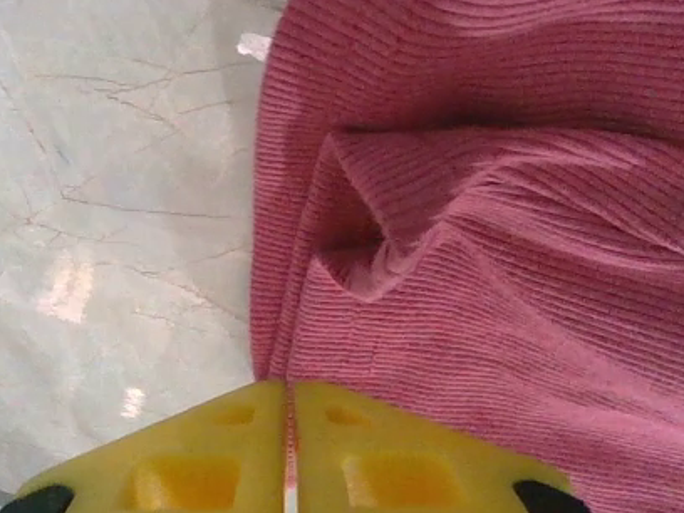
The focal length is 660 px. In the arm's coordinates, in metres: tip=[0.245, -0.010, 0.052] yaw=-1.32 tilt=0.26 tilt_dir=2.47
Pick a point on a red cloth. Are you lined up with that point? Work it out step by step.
Red cloth: at (542, 190)
Spot straight below the gripper: (323, 275)
Gap right in the image ≈ 0.033 m
Gap up in the image ≈ 0.023 m
Image right, in the arm's axes = (cos(yaw), sin(yaw)) = (cos(-1.32), sin(-1.32)) = (0.248, -0.969)
Image up, in the arm's axes = (-sin(yaw), cos(yaw)) = (0.969, 0.248)
Move = gap right × image right + gap up × image up = 0.033 × (0.248, -0.969) + 0.023 × (0.969, 0.248) = (0.030, -0.026) m
New position = tip + move = (0.245, -0.010) + (0.030, -0.026) = (0.275, -0.036) m
Length of the move = √(0.030² + (-0.026)²) = 0.040 m
Lined up (within 0.02 m)? 0.040 ≥ 0.02, so no
